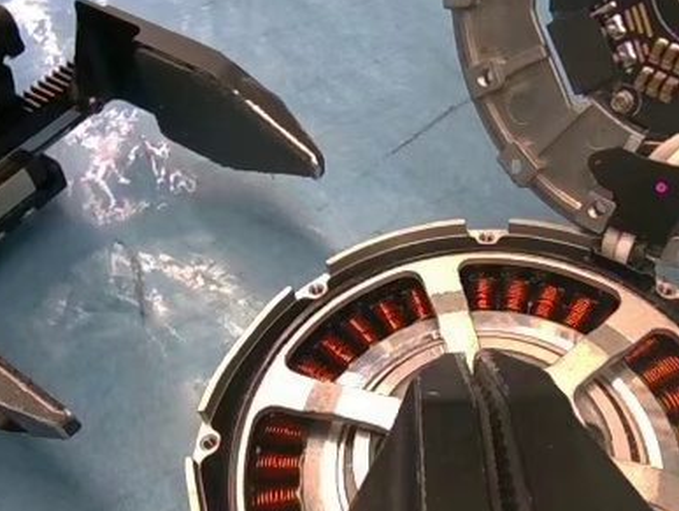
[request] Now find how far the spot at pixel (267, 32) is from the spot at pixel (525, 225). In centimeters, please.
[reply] They're about 17.4 centimeters apart.
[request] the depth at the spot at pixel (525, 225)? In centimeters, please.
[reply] 12.3 centimeters or so.
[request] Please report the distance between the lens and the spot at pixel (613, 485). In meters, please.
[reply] It's about 0.065 meters away.
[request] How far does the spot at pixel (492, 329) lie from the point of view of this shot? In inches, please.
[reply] Depth: 4.6 inches.
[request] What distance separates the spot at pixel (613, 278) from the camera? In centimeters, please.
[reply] Maybe 11.7 centimeters.
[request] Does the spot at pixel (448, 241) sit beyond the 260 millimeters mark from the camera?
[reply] no
